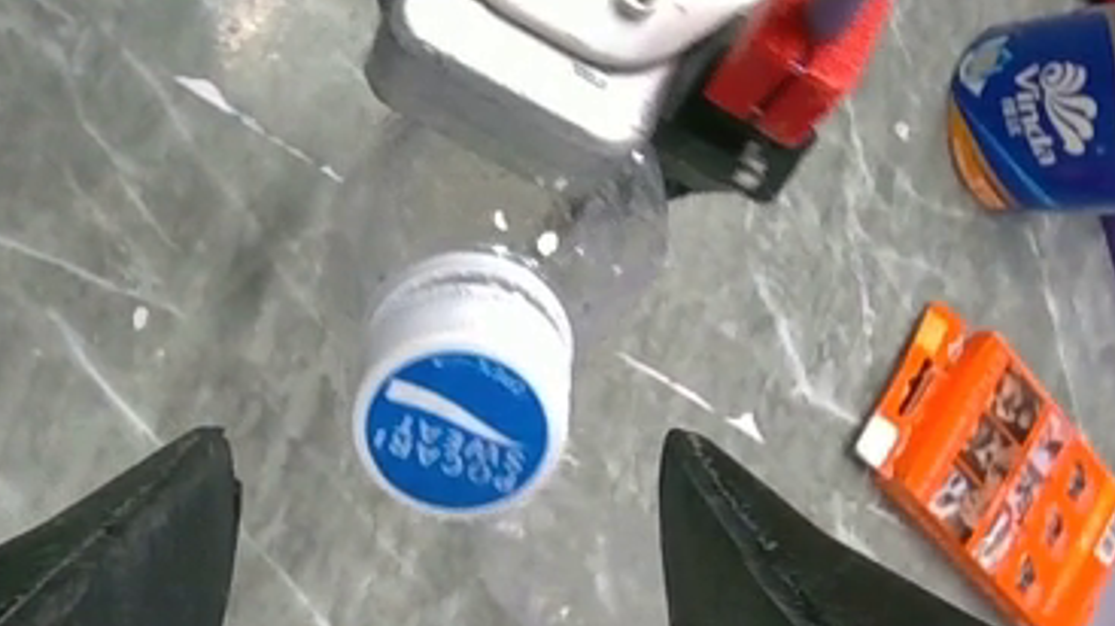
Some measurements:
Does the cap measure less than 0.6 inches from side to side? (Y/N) N
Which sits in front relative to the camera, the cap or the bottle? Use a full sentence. In the comparison between the cap and the bottle, the closer to the camera is the cap.
